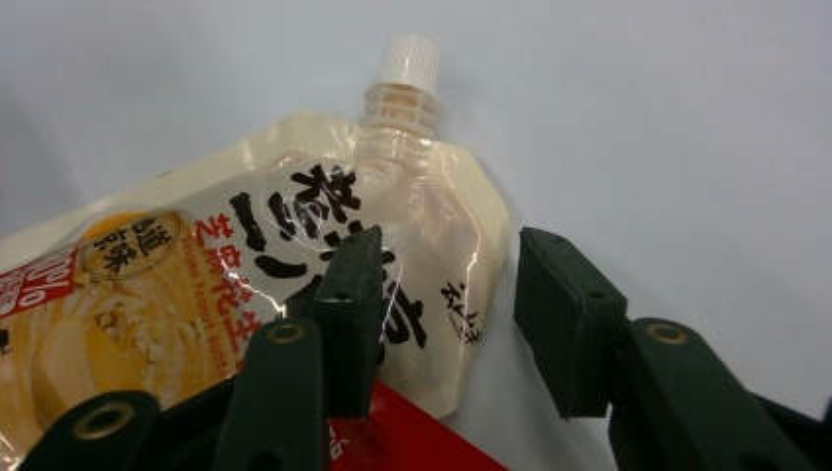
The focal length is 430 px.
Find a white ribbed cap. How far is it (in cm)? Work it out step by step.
Location: (411, 52)
Endpoints: (382, 55), (436, 68)
Size in pixels = √((436 - 382)² + (68 - 55)²) = 56 px
Actual size ≈ 1.5 cm
Depth = focal length · actual size / size in pixels = 430 · 1.5 / 56 = 11.5 cm
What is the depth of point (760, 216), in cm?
11.8
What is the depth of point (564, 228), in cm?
12.0
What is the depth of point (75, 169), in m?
0.136
